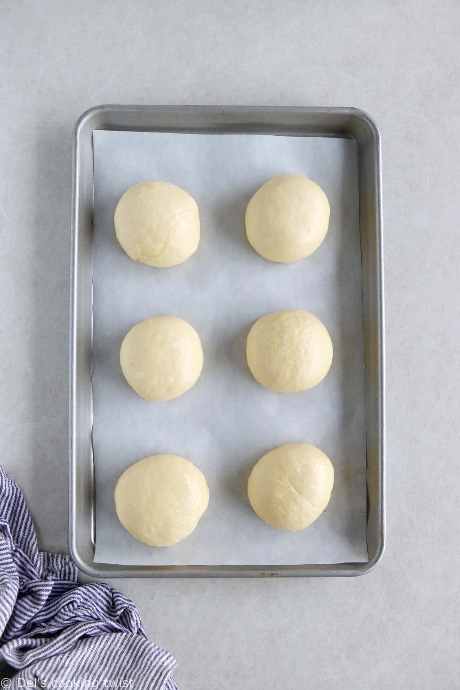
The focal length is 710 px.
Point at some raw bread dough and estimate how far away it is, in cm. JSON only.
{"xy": [161, 499], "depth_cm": 59.2}
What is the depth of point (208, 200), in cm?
63.6
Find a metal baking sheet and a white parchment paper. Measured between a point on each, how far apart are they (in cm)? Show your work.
Metal baking sheet: at (73, 420), depth: about 59.1 cm
White parchment paper: at (223, 327), depth: about 63.4 cm
Offset in the image plane: about 14.6 cm
Depth offset = 63.4 - 59.1 = 4.3 cm
Straight-line distance = sqrt(offset in the image plane^2 + depth offset^2) = sqrt(14.6^2 + 4.3^2) = 15.2 cm
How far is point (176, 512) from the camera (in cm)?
59.1
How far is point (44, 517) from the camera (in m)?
0.638
